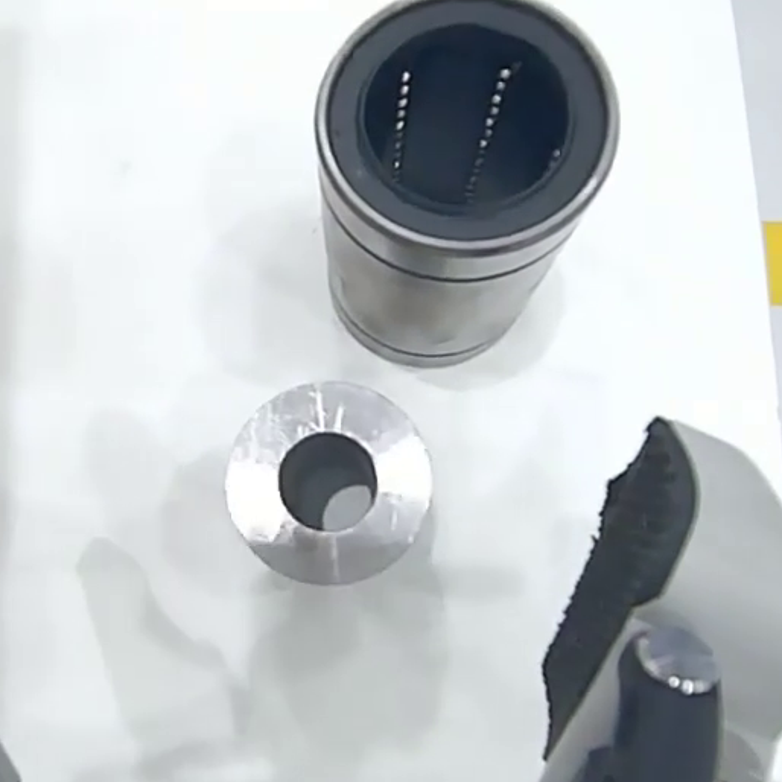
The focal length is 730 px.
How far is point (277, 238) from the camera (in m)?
0.192
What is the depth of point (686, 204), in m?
0.182
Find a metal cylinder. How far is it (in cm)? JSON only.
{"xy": [467, 119], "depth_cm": 14.4}
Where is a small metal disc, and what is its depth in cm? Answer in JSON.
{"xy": [324, 470], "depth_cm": 14.5}
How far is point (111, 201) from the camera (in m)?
0.198
